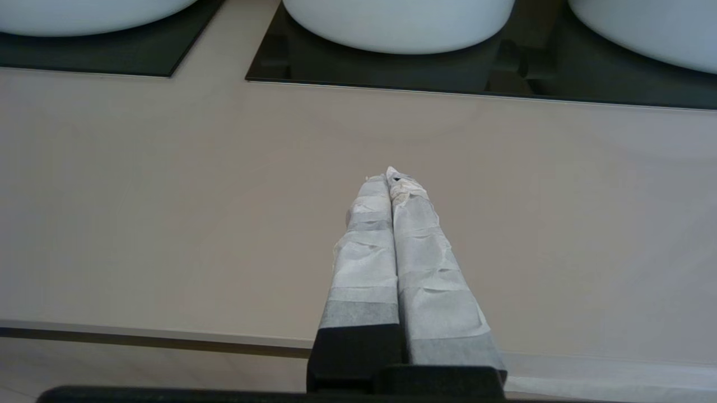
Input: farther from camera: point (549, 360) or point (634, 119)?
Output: point (634, 119)
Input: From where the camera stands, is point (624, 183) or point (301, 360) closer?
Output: point (301, 360)
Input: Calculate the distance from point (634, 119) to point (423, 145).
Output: 221 mm
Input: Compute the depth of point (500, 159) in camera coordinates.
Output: 321 mm
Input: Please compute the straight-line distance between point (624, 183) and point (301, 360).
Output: 298 mm
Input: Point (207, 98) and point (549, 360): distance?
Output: 369 mm
